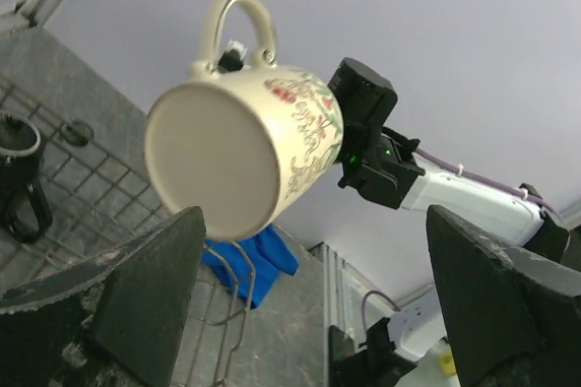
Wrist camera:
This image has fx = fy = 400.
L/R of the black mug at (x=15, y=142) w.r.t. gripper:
Left.
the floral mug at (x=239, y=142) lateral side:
Left.
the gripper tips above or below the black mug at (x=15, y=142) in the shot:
Below.
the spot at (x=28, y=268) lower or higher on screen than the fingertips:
Lower.
